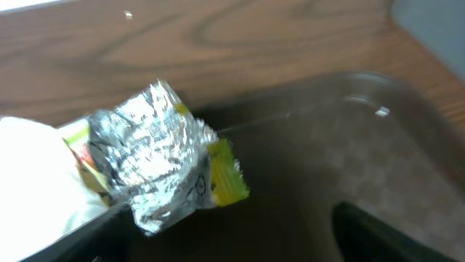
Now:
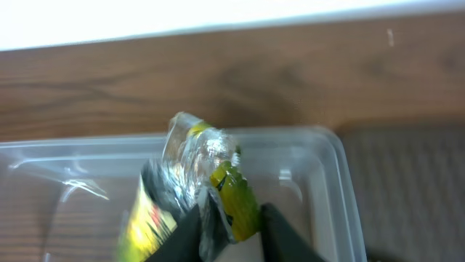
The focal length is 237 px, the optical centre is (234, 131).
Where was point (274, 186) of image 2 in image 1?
out of view
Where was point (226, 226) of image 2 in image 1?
moved
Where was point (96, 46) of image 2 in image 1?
out of view
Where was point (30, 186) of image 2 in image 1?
out of view
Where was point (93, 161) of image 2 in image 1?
out of view
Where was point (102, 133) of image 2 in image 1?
out of view
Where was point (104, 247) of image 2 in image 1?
out of view
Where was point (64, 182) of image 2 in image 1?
out of view
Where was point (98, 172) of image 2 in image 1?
out of view
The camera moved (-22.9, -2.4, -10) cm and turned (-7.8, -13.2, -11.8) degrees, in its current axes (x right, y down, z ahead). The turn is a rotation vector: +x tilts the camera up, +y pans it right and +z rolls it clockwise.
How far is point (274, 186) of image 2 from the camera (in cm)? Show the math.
In image 1: out of view, so can't triangulate
Depth ≈ 25.9 cm
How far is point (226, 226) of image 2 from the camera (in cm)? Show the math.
In image 1: it moved, so can't triangulate
Depth ≈ 8.7 cm
